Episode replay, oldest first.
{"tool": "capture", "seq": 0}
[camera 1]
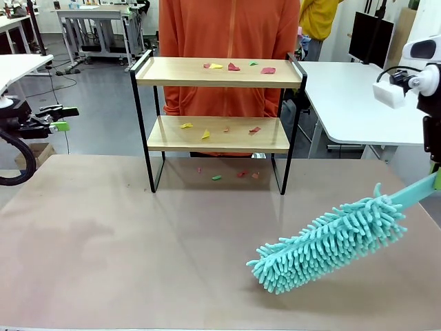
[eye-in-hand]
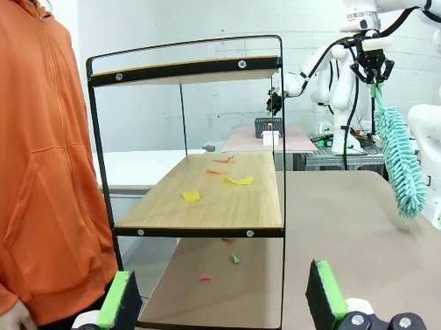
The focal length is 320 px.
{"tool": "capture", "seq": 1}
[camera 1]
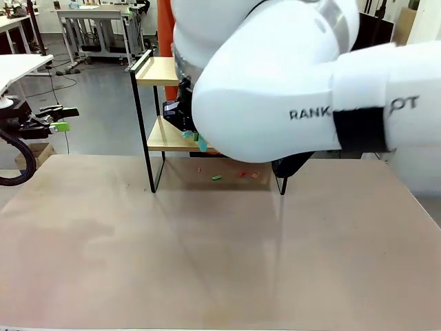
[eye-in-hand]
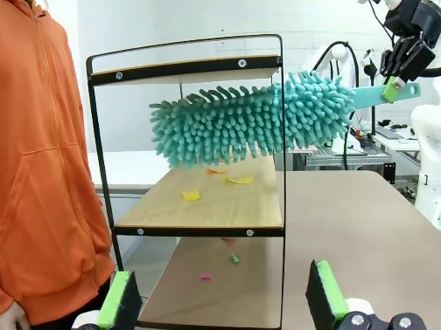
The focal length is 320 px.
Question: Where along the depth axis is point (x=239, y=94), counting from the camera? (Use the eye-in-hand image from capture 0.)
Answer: about 139.6 inches

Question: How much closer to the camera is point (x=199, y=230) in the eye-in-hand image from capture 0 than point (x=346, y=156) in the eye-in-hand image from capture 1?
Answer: 60.3 inches

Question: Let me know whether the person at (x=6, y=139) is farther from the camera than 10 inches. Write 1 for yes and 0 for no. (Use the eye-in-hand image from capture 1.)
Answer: 1

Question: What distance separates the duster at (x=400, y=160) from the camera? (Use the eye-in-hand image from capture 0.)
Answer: about 24.0 inches

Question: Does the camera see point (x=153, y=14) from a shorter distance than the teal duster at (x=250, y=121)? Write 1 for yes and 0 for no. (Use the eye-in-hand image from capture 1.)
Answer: 0

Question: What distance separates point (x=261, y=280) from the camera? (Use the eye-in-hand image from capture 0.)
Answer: about 19.7 inches

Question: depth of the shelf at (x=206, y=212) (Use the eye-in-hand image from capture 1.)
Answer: about 15.0 inches

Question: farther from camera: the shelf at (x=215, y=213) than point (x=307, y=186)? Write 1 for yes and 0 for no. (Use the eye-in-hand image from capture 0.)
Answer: 0

